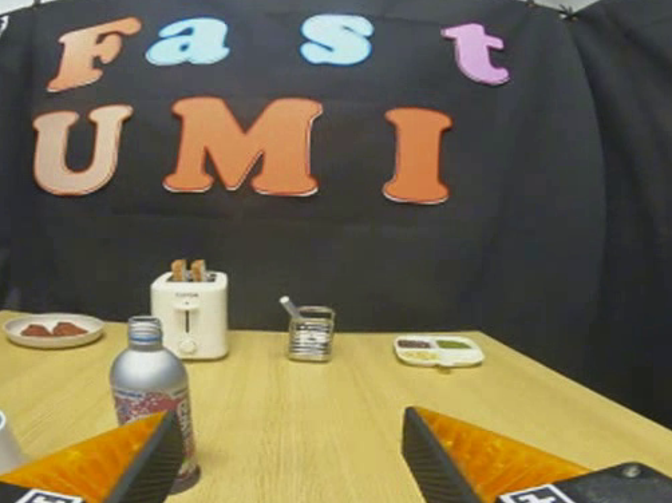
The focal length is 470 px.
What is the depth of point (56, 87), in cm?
102.8
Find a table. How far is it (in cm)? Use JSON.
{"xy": [295, 490], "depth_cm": 29.9}
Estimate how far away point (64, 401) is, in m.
0.450
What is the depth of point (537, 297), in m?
0.942
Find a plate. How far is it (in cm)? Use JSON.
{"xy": [54, 331], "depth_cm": 74.9}
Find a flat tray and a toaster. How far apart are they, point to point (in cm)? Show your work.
Flat tray: at (438, 351), depth ≈ 73.3 cm
Toaster: at (190, 313), depth ≈ 66.2 cm
Difference in the image plane ≈ 40.1 cm
Depth difference = 73.3 − 66.2 = 7.1 cm
Straight-line distance = √(difference in the image plane² + depth difference²) = √(40.1² + 7.1²) = 40.7 cm
